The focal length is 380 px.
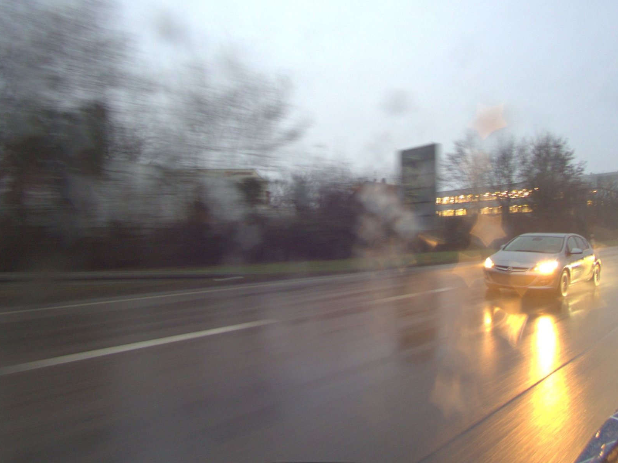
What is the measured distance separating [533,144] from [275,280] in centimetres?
3973

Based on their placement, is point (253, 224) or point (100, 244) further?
point (253, 224)

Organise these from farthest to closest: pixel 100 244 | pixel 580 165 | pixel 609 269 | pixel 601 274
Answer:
pixel 580 165, pixel 100 244, pixel 609 269, pixel 601 274

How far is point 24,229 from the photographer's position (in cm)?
1224

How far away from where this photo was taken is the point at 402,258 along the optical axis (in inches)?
745

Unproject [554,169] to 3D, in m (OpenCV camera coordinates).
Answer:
(25.66, -6.19, 39.65)

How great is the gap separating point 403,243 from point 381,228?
2524 millimetres

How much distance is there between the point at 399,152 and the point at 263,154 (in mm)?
8186

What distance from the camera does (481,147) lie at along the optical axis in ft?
122

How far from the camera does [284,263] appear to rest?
16020mm

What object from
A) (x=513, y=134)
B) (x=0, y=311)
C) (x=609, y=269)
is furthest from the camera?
(x=513, y=134)

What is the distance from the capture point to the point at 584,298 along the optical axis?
27.6ft

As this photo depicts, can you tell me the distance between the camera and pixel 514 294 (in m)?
8.90

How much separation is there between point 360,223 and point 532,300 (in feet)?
41.4

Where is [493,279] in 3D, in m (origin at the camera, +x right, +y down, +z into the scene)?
(4.53, 1.14, 9.38)

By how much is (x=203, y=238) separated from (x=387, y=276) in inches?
281

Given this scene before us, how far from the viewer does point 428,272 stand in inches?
514

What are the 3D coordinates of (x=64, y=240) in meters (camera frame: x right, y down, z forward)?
(-7.33, 0.26, 11.62)

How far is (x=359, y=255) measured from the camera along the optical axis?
1941 cm

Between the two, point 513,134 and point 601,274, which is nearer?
point 601,274

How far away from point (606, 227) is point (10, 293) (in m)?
73.1

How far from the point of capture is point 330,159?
72.2 ft

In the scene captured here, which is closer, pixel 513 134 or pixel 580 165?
pixel 513 134
